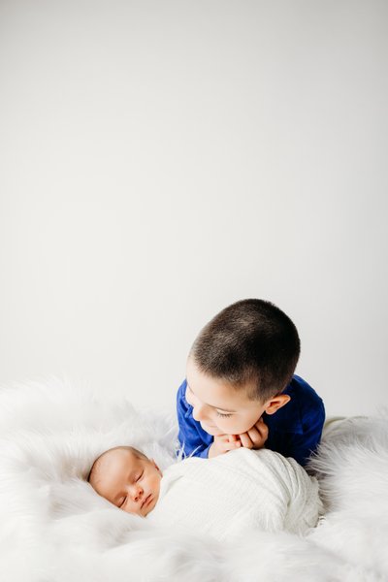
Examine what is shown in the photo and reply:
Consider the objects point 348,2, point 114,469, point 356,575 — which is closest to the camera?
point 356,575

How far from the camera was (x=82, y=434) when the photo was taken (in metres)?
1.40

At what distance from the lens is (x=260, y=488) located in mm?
1108

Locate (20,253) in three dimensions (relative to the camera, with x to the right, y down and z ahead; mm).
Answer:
(-600, -129, 2371)

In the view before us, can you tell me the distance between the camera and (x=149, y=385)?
2314mm

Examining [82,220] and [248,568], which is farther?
[82,220]

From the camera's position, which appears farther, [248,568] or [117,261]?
[117,261]

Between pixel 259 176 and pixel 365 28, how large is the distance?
0.54 m

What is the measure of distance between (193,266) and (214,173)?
0.31 m

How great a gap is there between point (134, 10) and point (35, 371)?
48.9 inches

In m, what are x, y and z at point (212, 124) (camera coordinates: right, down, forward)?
(0.06, -0.53, 2.20)

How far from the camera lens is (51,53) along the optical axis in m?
2.26

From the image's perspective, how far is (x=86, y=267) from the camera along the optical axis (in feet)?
7.63

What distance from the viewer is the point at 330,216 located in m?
2.13

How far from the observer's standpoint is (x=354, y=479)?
4.03ft

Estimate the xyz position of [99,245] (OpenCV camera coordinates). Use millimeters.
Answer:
(-319, -152, 2305)

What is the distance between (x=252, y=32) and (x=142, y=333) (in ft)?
3.39

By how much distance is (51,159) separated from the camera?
2.30 m

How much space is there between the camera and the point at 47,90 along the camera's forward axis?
7.47ft

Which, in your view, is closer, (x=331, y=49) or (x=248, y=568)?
(x=248, y=568)

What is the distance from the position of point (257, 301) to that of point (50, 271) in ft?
4.29

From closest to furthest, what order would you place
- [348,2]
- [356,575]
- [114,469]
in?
1. [356,575]
2. [114,469]
3. [348,2]

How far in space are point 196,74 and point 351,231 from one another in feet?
2.31
